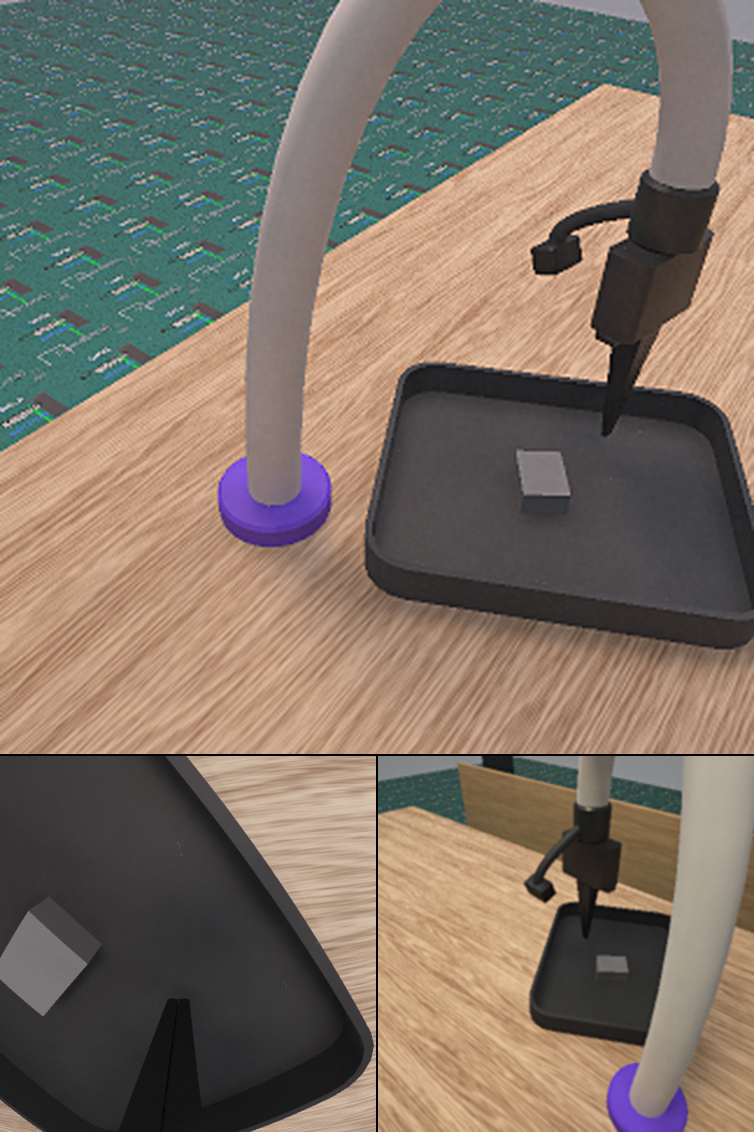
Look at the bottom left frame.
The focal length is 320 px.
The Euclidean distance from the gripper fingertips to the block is 6.7 cm.
